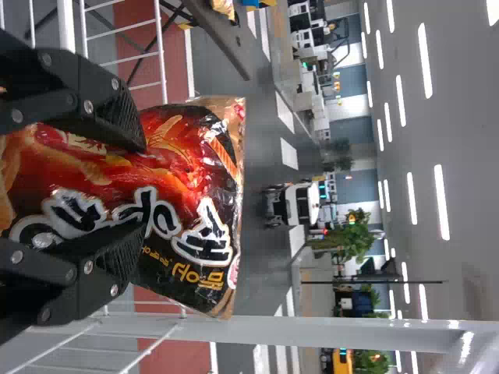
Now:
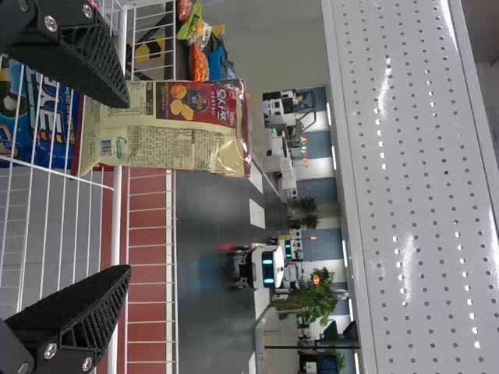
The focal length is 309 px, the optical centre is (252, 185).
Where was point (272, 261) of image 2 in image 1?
[307, 197]
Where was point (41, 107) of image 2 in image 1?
out of view
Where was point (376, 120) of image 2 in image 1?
out of view
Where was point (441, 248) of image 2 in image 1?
out of view
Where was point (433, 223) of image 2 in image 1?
out of view
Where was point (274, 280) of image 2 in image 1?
[309, 217]
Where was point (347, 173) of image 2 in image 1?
out of view
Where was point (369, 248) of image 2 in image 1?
out of view
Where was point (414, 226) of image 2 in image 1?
out of view
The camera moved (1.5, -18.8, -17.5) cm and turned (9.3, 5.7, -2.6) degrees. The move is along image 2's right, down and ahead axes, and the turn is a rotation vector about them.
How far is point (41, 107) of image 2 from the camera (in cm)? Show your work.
Same point in image 1: out of view, so can't triangulate
Depth: about 41.8 cm
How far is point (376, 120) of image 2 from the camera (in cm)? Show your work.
Same point in image 1: out of view, so can't triangulate
Depth: about 42.9 cm
